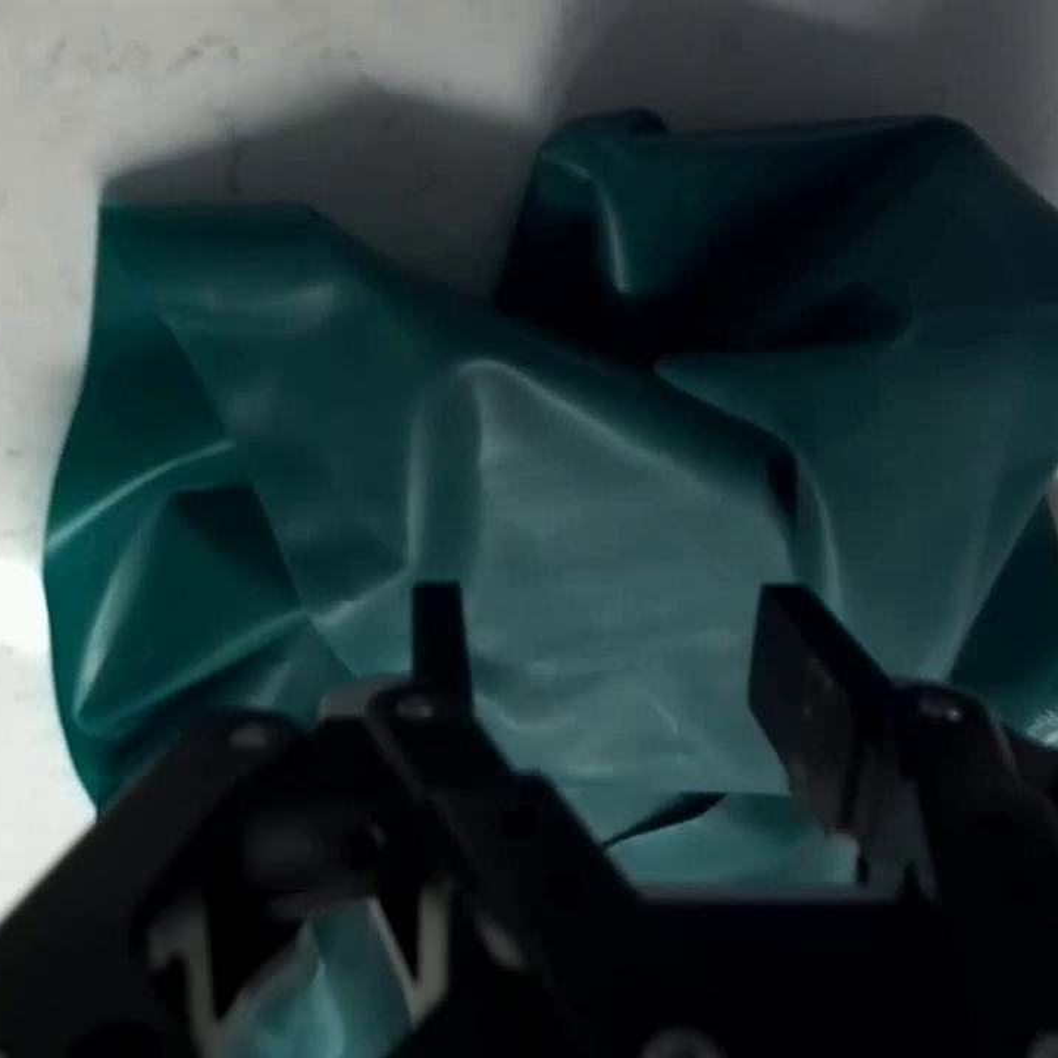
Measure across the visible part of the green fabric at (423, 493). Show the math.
Real span ≈ 17.5 cm
Edges: (56, 486), (1044, 505)
Apparent span = √((1044 − 56)² + (505 − 486)²) = 988 px
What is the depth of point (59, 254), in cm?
19.1
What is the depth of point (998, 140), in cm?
19.3
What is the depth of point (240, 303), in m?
0.183
